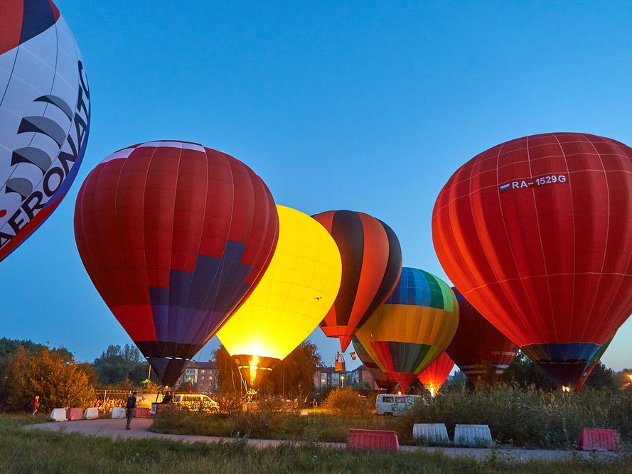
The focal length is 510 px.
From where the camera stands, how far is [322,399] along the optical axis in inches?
1741

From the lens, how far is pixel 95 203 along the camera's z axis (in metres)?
18.3

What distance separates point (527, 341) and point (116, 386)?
24811 mm

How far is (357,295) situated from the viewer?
29.9m

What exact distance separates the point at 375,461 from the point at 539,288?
42.8ft

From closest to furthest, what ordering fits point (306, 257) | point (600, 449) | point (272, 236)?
point (600, 449)
point (272, 236)
point (306, 257)

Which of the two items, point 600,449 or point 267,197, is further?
point 267,197

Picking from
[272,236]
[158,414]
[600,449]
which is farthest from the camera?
[272,236]

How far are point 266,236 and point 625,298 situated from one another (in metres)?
13.7

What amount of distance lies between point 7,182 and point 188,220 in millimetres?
7100

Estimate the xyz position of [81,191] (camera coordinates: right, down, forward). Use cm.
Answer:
(-897, -174, 1950)

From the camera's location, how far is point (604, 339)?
64.4ft

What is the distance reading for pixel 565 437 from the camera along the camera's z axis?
1203cm

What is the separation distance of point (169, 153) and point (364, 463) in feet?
46.3

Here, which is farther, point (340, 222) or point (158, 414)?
point (340, 222)

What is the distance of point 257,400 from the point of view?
54.0ft

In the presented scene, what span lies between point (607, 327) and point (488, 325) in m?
18.9

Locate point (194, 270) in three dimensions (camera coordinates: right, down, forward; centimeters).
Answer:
(-426, 117, 1790)

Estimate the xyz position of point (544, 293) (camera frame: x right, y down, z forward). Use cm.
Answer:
(857, 210, 1941)

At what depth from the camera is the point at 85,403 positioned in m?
23.1

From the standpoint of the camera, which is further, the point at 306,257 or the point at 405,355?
the point at 405,355

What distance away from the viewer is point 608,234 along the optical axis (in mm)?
18737

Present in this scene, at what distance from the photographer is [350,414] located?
2411cm
